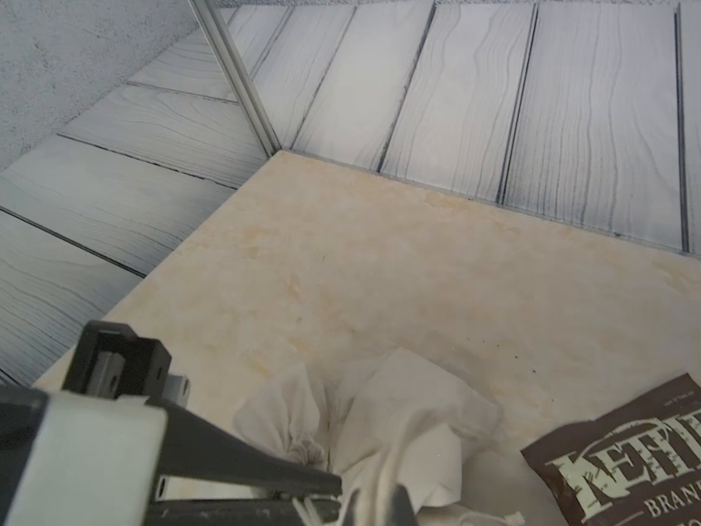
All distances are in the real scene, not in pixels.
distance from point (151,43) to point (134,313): 39.2 centimeters
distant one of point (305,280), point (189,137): Point (189,137)
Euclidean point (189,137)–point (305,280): 34.8 centimeters
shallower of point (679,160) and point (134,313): Point (679,160)
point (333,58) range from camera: 61.0 centimeters
